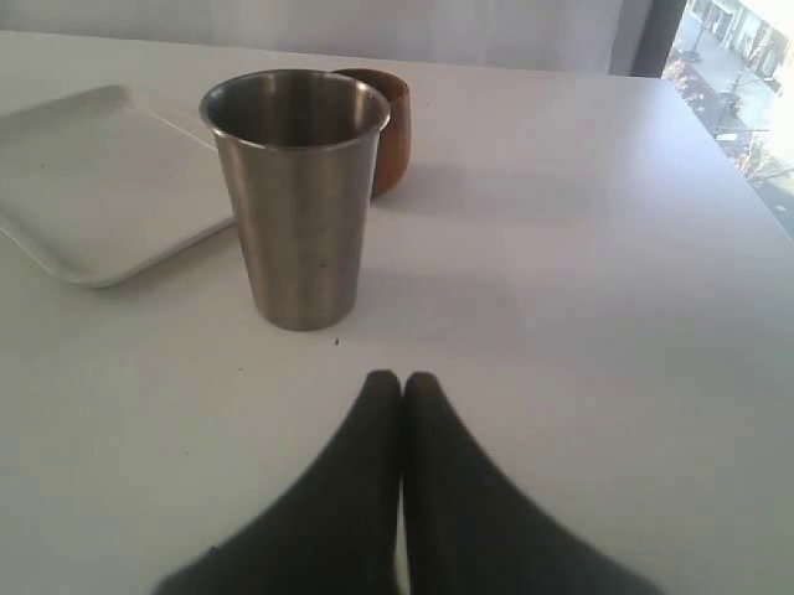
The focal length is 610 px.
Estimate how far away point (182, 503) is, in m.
0.260
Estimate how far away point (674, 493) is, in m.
0.276
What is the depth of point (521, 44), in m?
0.711
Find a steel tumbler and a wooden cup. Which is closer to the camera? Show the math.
Steel tumbler: pixel (299, 205), depth ~ 27.8 cm
Wooden cup: pixel (395, 143), depth ~ 43.8 cm
Compare the depths: 27.8 < 43.8
Answer: steel tumbler
